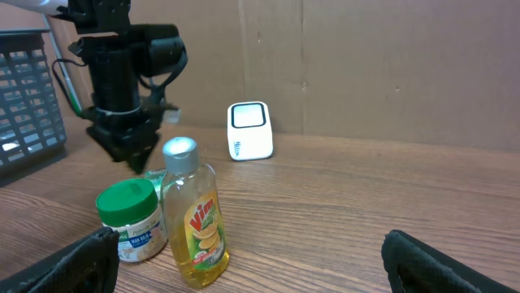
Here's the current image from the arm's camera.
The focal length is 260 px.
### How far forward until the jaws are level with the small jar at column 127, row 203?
Around 17.2 cm to go.

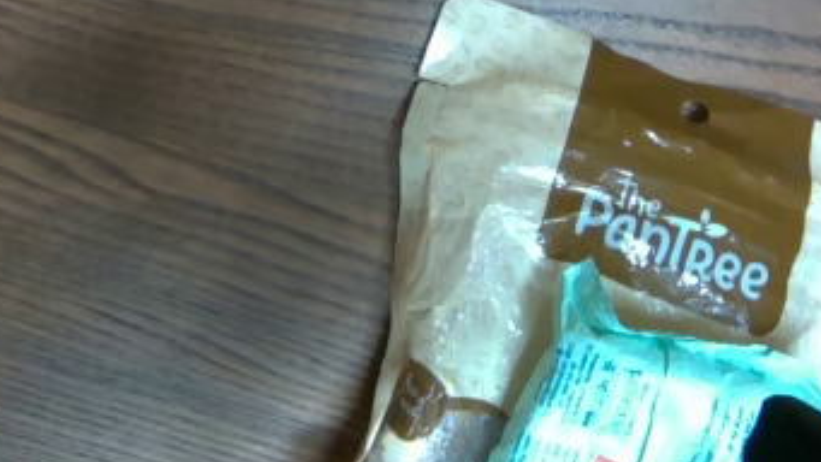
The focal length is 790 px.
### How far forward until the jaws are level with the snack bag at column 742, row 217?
Around 11.0 cm to go.

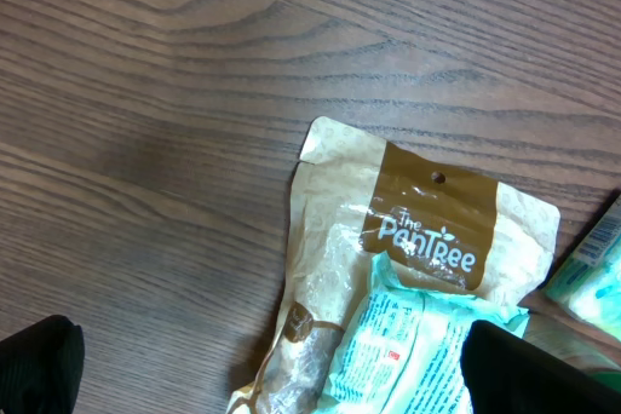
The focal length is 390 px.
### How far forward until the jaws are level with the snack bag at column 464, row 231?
Around 11.0 cm to go.

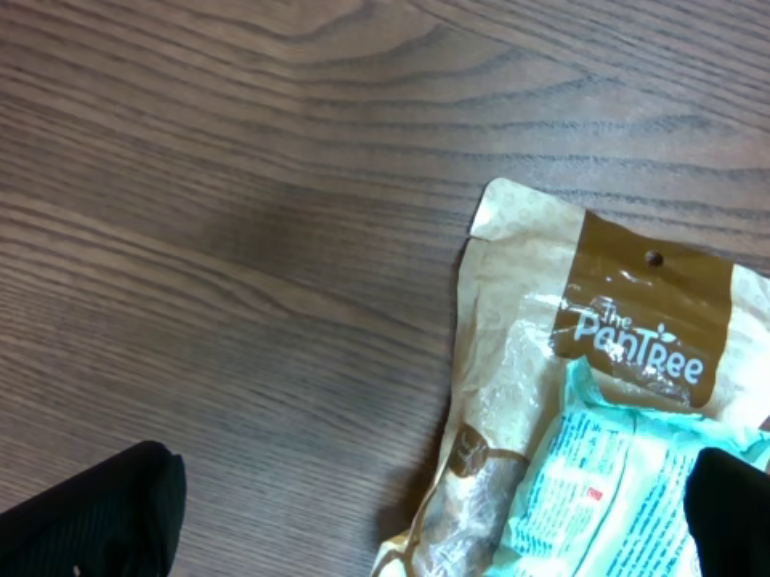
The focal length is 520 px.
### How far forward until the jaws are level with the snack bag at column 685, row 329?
Around 11.0 cm to go.

